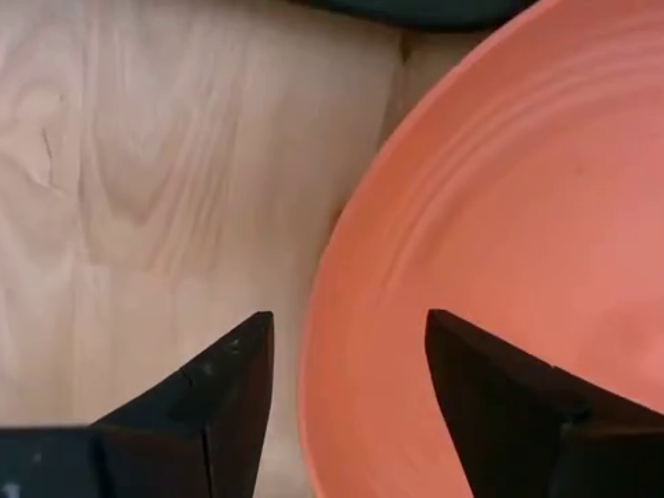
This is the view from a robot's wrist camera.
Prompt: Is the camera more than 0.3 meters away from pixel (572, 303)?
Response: no

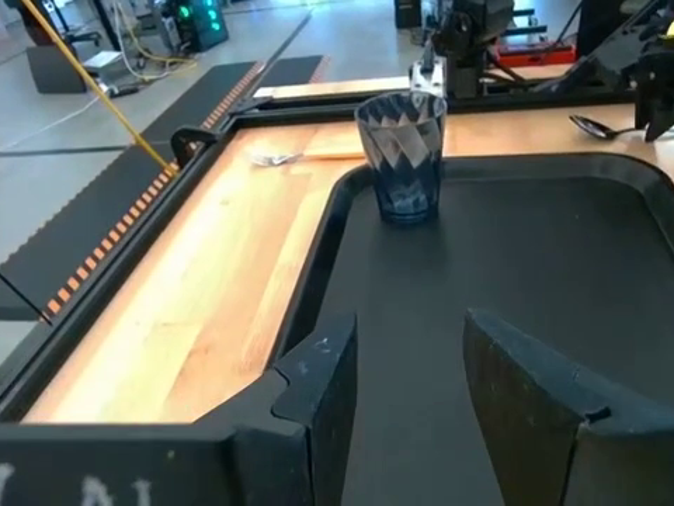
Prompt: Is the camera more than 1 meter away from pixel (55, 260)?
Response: yes

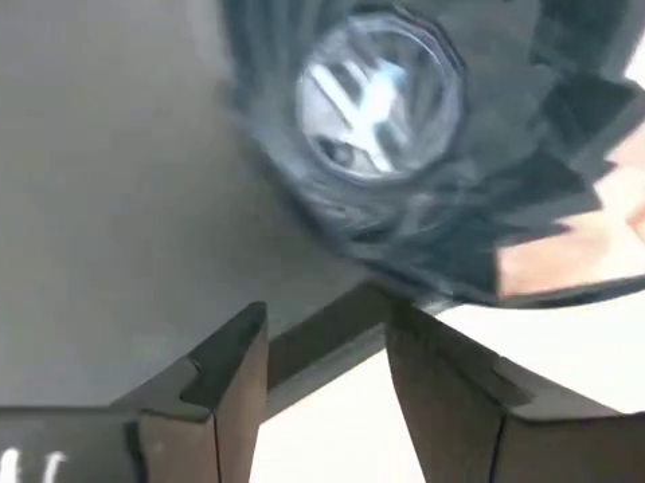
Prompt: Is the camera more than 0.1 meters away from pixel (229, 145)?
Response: yes

